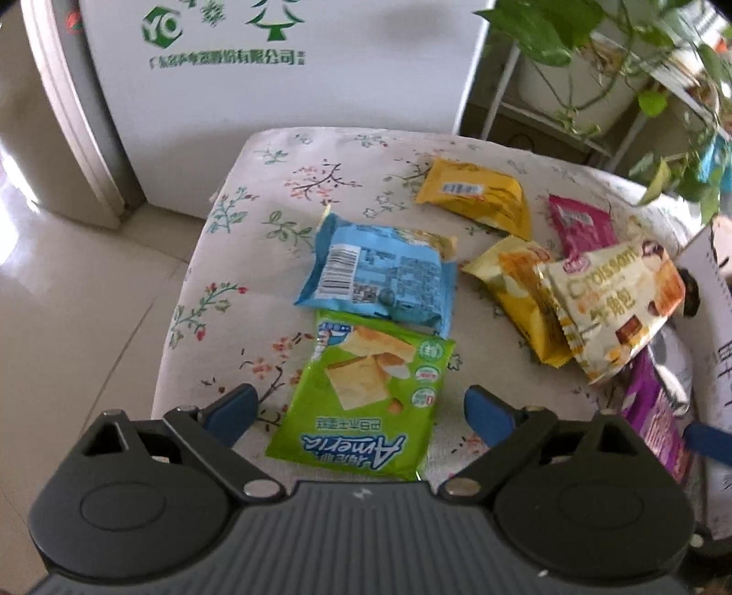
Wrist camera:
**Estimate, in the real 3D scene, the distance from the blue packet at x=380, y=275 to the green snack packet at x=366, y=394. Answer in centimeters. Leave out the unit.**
5.8

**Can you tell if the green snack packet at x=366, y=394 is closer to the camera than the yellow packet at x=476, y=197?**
yes

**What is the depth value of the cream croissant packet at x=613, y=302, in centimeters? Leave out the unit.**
13.8

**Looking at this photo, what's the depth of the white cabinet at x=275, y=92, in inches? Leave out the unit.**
11.7

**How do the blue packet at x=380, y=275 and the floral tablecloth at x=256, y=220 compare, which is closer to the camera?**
blue packet

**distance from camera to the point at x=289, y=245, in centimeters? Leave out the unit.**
20.0

